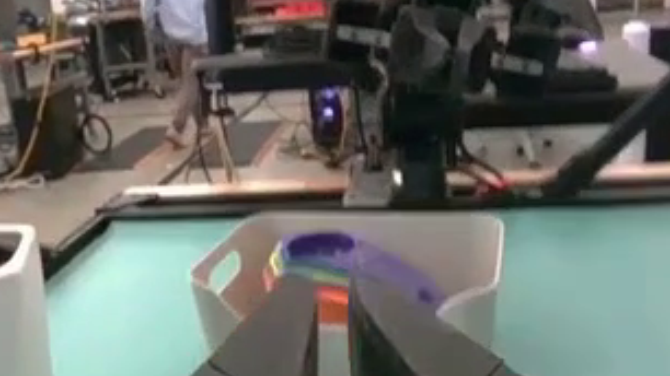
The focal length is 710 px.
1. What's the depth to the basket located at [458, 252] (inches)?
Approximately 21.0in.
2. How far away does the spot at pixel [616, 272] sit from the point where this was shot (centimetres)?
Approximately 58.5cm.
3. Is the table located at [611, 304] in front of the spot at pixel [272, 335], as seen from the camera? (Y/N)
N.
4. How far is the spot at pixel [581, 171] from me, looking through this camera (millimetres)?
The depth is 770mm.
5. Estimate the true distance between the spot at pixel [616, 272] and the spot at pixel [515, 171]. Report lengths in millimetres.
Somewhere around 269mm.
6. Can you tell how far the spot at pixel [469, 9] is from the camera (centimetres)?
About 59.1cm from the camera.
